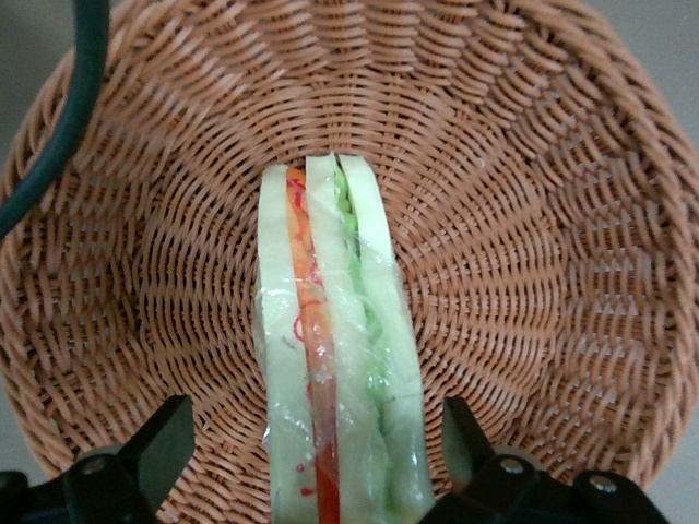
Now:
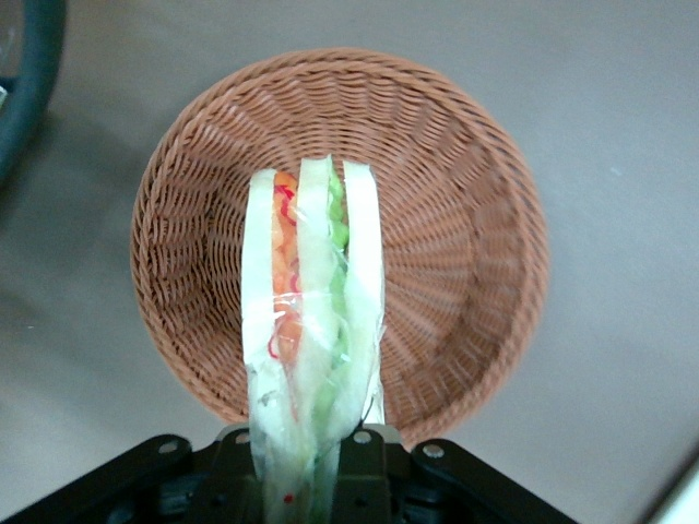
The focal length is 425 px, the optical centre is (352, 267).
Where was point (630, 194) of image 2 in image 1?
out of view
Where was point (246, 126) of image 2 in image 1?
[251, 50]
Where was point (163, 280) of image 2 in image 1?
[48, 278]
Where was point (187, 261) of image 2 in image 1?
[102, 253]
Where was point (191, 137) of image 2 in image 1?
[151, 38]
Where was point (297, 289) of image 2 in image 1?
moved
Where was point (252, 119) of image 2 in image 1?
[265, 41]
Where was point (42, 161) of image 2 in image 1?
out of view
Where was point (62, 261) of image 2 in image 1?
out of view
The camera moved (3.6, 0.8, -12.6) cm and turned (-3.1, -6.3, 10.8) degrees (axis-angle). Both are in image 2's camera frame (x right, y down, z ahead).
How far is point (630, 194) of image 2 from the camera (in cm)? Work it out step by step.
Match in image 1: out of view, so can't triangulate
Depth by eye ≈ 32.1 cm
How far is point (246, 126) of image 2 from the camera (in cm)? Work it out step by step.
Match in image 1: (251, 50)
Lens distortion: small
Without the rotation = (251, 50) rotated by (3.1, 6.3, -10.8) degrees = (256, 45)
Disparity in y = 45 − 126 = -81 px
Pixels from centre = 45 − 267 = -222 px
Depth = (focal length × move down − pixels from centre × move ahead) / disparity = (425 × 0.8 − (-222) × (-12.6)) / (-81) = (340 − 2797.2) / (-81) = -2457.2 / (-81) = 30.3 cm
